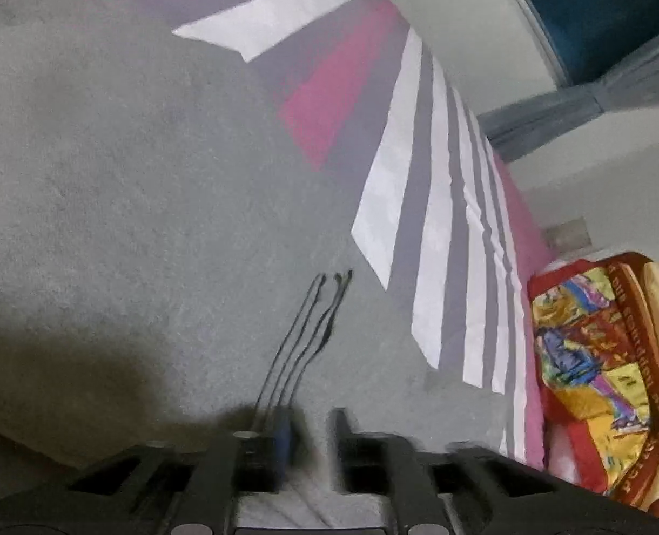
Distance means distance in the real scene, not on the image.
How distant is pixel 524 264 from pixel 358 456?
1.019 meters

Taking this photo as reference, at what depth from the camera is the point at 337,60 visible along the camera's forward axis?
45.8 centimetres

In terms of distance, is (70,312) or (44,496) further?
(70,312)

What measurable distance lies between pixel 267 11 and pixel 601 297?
94.6 centimetres

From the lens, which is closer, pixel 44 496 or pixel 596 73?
pixel 44 496

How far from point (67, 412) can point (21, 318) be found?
37 millimetres

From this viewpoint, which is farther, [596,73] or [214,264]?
[596,73]

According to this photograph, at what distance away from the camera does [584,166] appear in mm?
1927

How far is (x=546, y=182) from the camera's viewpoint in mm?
2067

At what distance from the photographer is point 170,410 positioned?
0.472 ft

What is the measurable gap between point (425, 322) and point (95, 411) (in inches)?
12.52

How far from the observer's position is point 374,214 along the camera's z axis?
37.2cm

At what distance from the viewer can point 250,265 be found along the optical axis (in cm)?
20.6

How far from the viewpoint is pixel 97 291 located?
0.139 meters

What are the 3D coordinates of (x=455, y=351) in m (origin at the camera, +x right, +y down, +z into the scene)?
(0.137, 0.088, 0.420)

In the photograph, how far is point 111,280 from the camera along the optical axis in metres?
0.145

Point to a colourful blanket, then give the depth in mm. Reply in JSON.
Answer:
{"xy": [608, 379], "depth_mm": 692}

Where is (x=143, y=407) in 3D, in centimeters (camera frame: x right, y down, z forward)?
(-7.0, 5.1, 13.6)

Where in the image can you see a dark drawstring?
[326, 334]
